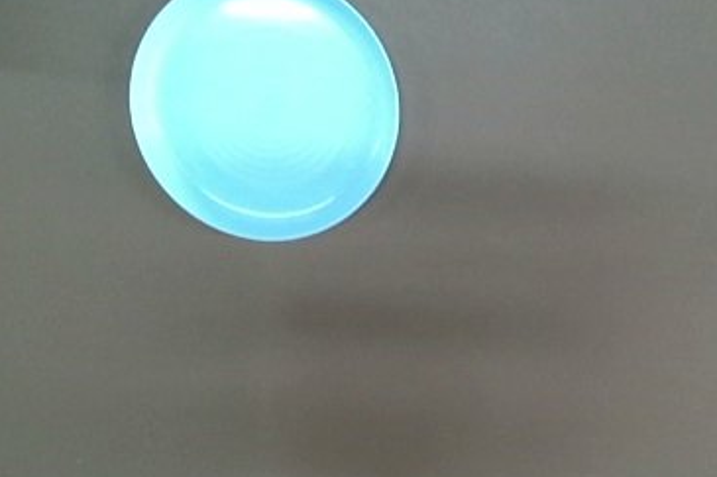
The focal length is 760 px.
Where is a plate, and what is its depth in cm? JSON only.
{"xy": [262, 89], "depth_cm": 54.4}
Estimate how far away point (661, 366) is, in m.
0.640
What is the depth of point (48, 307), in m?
0.584
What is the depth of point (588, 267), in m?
0.607
